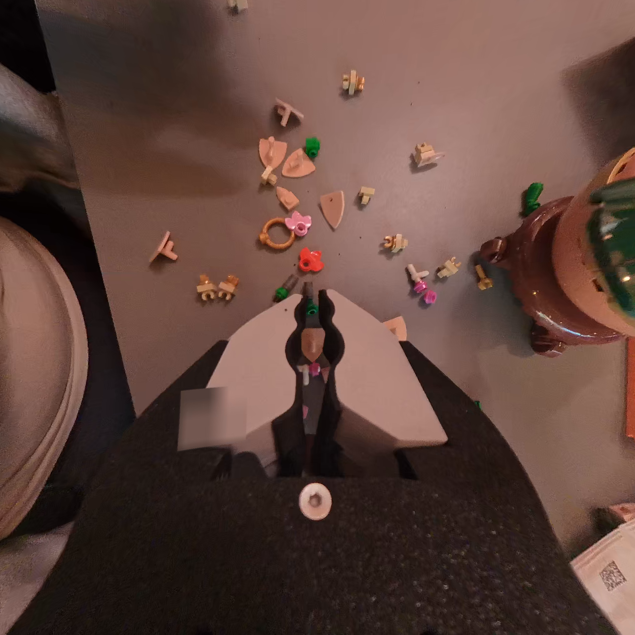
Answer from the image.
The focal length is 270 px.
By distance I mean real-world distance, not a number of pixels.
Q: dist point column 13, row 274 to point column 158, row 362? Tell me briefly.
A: Just about 12.6 centimeters.
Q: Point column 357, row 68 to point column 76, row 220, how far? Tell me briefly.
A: Looks like 26.3 centimeters.
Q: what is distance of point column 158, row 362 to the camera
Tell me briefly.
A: 14.3 centimeters or so.
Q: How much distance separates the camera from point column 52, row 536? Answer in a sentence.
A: The camera is 19.8 centimeters from point column 52, row 536.
